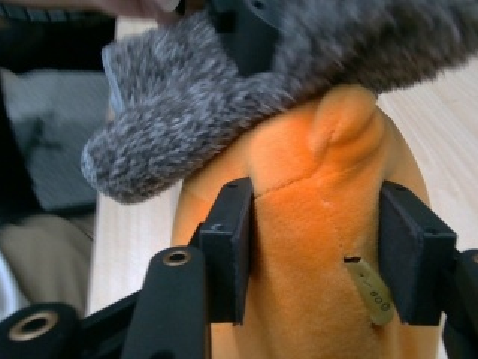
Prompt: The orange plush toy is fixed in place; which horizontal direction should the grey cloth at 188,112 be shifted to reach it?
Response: Right

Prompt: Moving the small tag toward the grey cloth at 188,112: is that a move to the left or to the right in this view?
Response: Left

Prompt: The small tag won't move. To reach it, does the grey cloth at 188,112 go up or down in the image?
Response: Down

